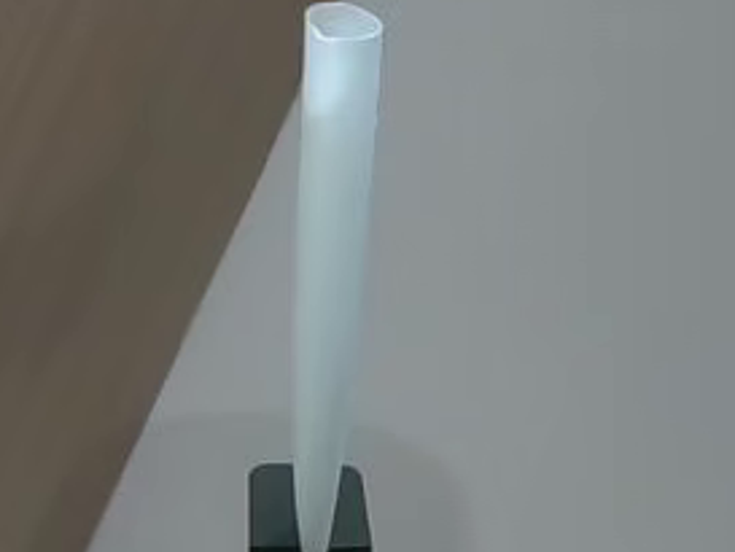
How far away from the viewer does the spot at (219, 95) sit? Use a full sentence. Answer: Looking through the camera, the spot at (219, 95) is about 0.669 meters away.
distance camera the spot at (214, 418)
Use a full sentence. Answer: The z-distance from the camera to the spot at (214, 418) is 0.784 meters.
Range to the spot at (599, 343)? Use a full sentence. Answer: The spot at (599, 343) is at a depth of 0.701 meters.
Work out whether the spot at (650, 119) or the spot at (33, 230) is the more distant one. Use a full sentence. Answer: Of the spot at (650, 119) and the spot at (33, 230), the one sitting further away is the spot at (650, 119).
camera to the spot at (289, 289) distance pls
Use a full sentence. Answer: The spot at (289, 289) appears at a camera distance of 0.774 meters.
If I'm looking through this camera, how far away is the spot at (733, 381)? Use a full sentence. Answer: The estimated depth of the spot at (733, 381) from the camera is 0.673 meters.
